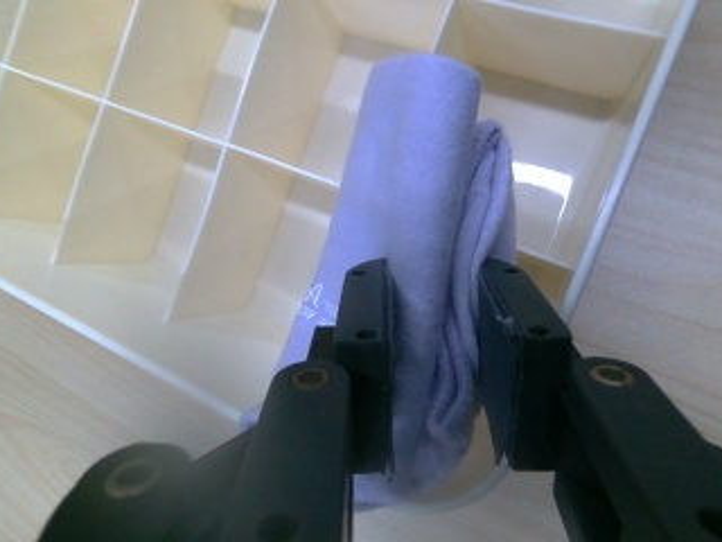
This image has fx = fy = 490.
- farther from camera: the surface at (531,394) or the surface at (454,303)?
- the surface at (454,303)
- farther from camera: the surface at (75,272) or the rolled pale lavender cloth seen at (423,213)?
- the surface at (75,272)
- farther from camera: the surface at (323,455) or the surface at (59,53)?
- the surface at (59,53)
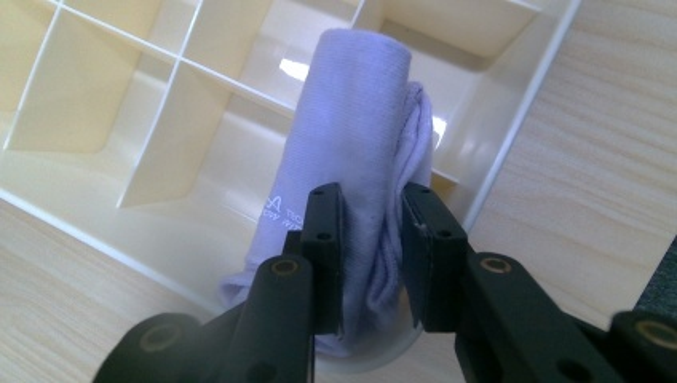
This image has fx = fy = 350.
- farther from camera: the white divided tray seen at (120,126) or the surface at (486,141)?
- the white divided tray seen at (120,126)
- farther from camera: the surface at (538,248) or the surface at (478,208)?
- the surface at (538,248)
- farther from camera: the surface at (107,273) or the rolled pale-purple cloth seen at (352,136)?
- the surface at (107,273)
